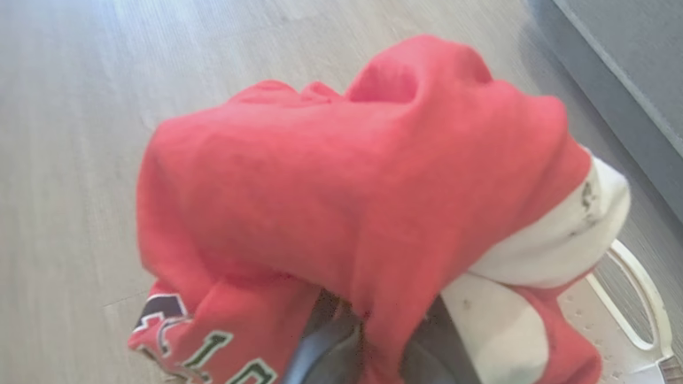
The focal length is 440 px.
[request] How far does the surface at column 252, row 292 sit from the clothing at column 362, row 190?
[reply] 38 mm
[request] What distance separates the clothing at column 362, row 190 from the camera?
[reply] 74 mm
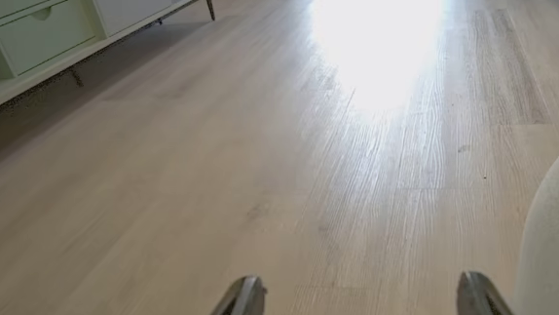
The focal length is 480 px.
[request] How far does the surface at column 399, row 301 sit from the surface at column 29, row 170?
[reply] 1122 mm
[request] What distance separates the surface at column 399, row 301 from the camera?
[reply] 700 mm
